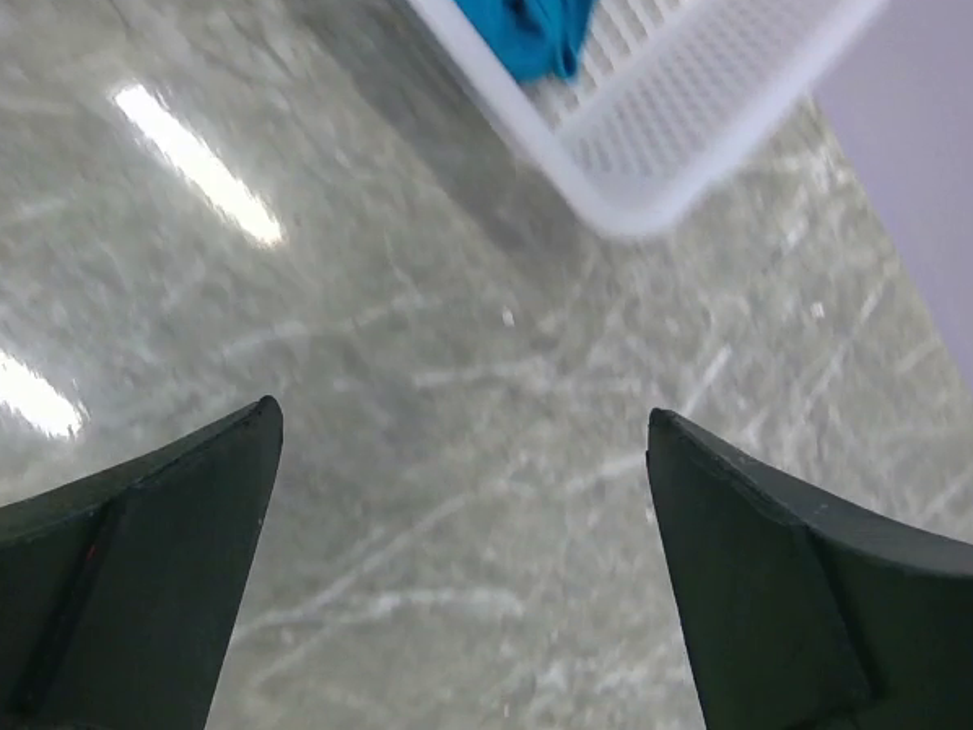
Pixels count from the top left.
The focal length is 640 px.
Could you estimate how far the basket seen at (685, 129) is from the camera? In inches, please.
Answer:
roughly 12.4 in
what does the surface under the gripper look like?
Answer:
It's a glossy grey, marble-patterned surface with pale veins and bright light reflections.
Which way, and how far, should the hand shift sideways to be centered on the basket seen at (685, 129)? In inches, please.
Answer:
right 4.0 in
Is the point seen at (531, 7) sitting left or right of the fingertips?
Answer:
right
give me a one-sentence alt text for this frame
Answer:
A gripper's two dark fingers over a shiny grey marbled surface, with part of a white basket holding blue fabric at the top.
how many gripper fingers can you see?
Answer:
Two
